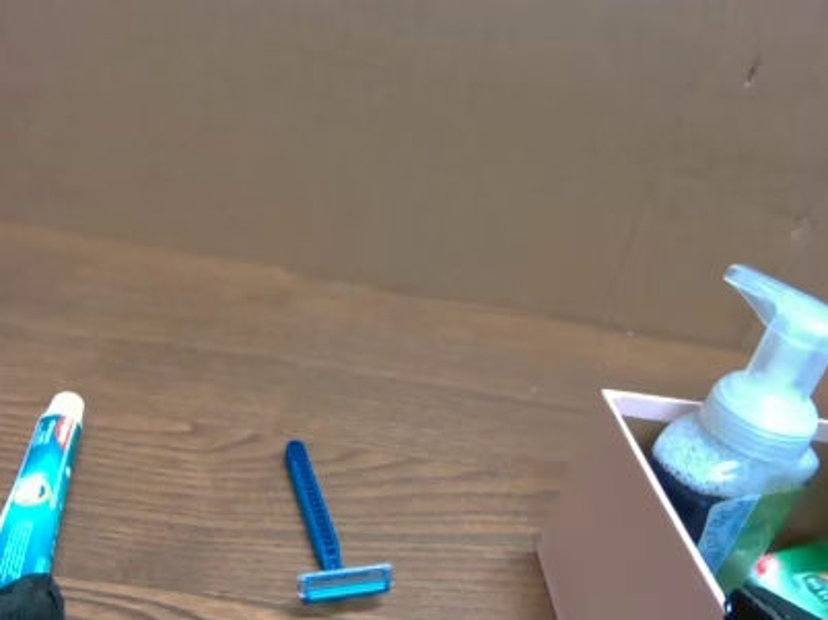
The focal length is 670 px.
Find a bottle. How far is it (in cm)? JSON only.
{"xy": [736, 462], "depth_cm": 26.9}
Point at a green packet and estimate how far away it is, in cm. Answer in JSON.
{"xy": [814, 575], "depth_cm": 33.1}
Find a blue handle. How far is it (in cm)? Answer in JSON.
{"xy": [309, 497], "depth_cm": 35.0}
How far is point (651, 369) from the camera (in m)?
0.576
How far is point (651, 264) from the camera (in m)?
0.609
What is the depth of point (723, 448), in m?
0.272
